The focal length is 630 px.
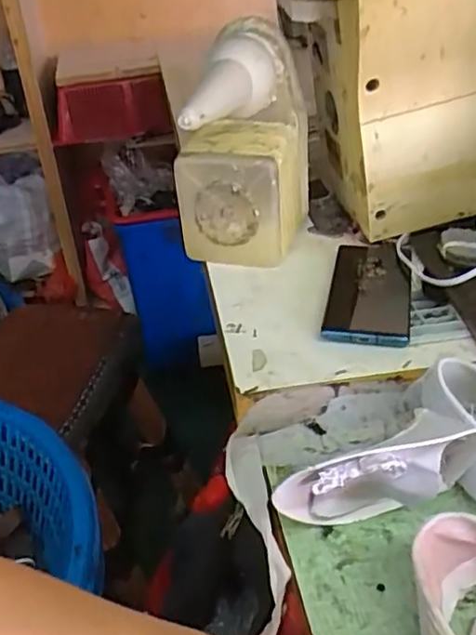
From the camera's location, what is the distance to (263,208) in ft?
1.994

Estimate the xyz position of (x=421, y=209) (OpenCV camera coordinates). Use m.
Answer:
(0.188, -0.110, 0.662)

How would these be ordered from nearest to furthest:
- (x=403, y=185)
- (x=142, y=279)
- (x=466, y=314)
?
1. (x=466, y=314)
2. (x=403, y=185)
3. (x=142, y=279)

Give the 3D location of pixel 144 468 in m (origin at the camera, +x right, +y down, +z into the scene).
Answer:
(-0.189, 0.304, 1.265)

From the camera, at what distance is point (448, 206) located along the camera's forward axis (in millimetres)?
666

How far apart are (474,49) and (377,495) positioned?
1.322 feet

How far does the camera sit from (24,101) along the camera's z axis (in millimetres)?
1768

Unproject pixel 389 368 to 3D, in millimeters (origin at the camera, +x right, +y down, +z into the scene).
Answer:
(121, 41, 512)

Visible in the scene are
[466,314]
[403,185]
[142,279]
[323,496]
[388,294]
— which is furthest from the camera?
[142,279]

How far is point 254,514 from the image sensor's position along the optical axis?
41.0 centimetres

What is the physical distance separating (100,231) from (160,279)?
0.962ft

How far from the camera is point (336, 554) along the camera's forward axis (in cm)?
40.2

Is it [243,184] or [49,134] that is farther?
[49,134]

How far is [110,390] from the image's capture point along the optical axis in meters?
0.925

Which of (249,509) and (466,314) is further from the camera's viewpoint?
(466,314)

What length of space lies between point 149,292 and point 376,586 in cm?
130.4

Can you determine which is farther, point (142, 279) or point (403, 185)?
point (142, 279)

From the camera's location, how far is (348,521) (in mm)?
417

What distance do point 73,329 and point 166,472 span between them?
1.252ft

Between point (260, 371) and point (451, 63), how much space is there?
325 mm

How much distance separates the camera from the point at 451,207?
2.191 ft

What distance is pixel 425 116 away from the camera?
604 mm

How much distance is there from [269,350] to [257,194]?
158mm
